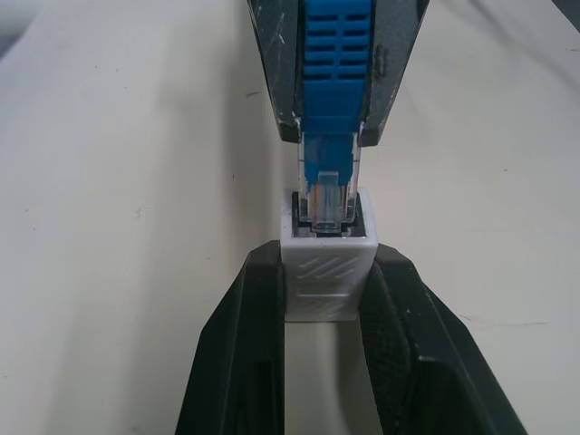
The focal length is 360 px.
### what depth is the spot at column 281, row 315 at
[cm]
6.7 centimeters or so.

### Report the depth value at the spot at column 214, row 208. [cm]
Roughly 12.0 centimeters.

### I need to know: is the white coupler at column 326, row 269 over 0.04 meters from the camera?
yes

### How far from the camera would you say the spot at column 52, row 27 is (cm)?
The camera is 18.9 centimeters from the spot at column 52, row 27.

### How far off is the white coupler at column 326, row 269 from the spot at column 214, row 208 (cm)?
Around 5.5 centimeters.

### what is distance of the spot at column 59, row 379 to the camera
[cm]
Close to 9.0 centimeters.

